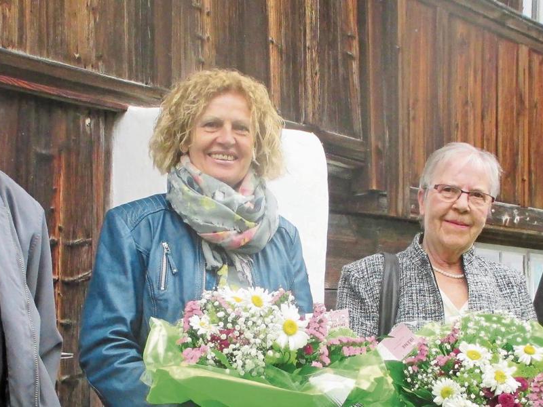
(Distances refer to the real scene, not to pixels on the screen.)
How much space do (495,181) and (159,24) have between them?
1641 mm

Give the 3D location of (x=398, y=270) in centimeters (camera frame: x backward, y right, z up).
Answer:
(-325, 44, -23)

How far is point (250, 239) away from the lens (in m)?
2.83

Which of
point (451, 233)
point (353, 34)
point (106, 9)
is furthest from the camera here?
point (353, 34)

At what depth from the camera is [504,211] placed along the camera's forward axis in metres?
6.68

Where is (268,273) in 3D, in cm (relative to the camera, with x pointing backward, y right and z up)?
(-289, -1, -21)

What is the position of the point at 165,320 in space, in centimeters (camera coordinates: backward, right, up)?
(-256, -29, -32)

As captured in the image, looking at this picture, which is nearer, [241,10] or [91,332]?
[91,332]

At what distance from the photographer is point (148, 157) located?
12.4 ft

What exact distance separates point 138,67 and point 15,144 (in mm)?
737

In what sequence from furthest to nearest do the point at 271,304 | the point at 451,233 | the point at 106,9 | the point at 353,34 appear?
1. the point at 353,34
2. the point at 106,9
3. the point at 451,233
4. the point at 271,304

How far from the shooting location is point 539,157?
722 centimetres

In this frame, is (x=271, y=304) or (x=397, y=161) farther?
(x=397, y=161)

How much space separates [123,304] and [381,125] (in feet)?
10.7

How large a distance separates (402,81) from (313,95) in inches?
36.6

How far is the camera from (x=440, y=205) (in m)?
3.31

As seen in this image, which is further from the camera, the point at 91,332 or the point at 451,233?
the point at 451,233

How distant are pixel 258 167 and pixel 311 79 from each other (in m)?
2.05

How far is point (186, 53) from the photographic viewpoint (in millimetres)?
4250

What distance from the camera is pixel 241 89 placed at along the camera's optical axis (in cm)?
295

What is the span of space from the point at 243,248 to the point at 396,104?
305 cm

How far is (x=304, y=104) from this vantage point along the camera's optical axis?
4.96 m

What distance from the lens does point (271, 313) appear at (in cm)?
229
